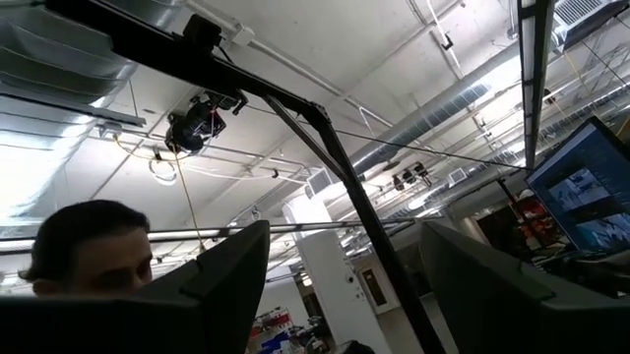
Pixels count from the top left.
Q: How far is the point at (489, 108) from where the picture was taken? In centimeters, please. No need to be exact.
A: 469 cm, roughly.
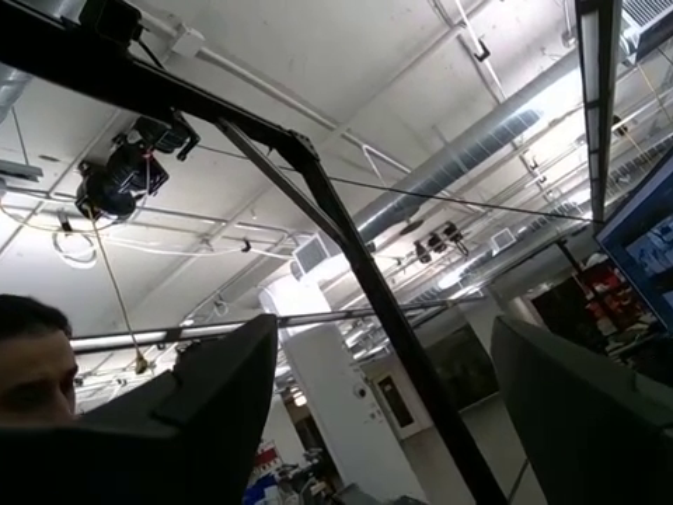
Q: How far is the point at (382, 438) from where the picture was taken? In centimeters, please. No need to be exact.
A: 436 cm, roughly.
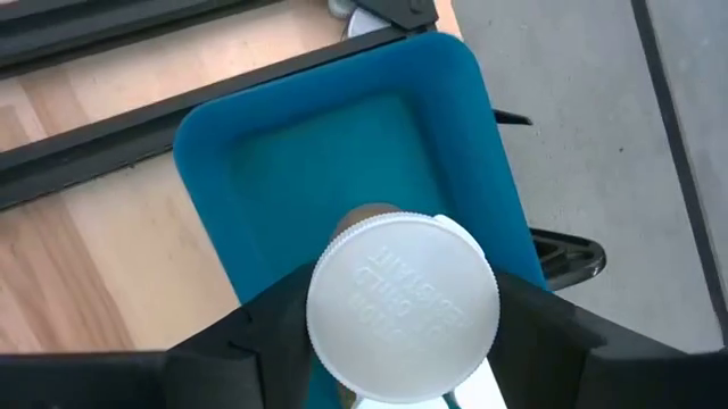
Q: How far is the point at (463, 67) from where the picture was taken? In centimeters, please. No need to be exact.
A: 16 cm, roughly.
